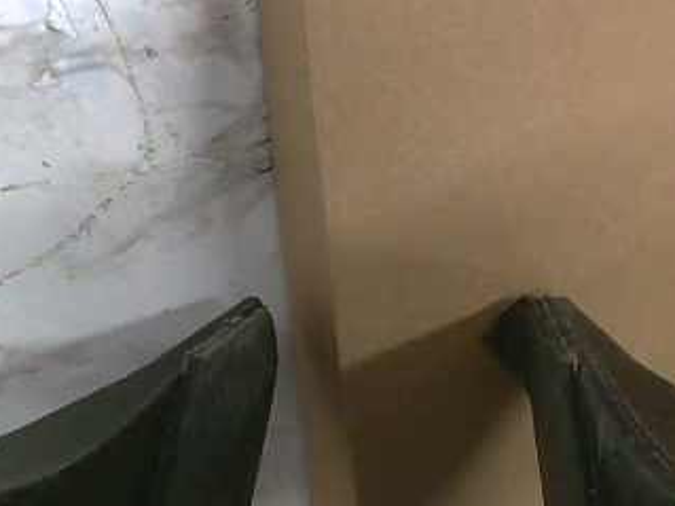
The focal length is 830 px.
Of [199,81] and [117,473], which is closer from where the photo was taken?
[117,473]

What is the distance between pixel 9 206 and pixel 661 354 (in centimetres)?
12.3

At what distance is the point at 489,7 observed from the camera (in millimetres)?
136

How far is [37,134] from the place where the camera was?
0.14 metres

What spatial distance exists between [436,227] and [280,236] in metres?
0.04

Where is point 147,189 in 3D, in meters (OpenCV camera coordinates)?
(-0.033, -0.011, 0.152)

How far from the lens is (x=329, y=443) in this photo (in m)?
0.15

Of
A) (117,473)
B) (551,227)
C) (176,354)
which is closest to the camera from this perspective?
(117,473)

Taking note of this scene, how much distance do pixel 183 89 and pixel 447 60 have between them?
4.9cm

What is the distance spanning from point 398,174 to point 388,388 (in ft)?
0.12

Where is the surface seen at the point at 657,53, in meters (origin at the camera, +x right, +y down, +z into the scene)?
(0.060, -0.037, 0.148)

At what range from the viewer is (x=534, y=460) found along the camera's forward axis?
0.503 feet

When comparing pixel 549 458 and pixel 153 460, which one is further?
pixel 549 458

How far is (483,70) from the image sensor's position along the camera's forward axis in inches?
5.39

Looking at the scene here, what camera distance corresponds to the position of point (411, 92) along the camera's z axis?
13.4cm

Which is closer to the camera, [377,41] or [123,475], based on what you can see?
[123,475]

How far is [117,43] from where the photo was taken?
0.15 metres

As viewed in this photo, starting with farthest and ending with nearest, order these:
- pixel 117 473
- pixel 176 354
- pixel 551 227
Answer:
pixel 551 227 → pixel 176 354 → pixel 117 473

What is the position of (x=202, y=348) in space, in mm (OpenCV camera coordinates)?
(-18, 13, 117)

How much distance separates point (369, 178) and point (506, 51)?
0.03 m

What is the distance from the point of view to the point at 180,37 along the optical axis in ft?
0.49

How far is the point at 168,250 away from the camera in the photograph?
0.15 metres

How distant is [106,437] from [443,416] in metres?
0.07
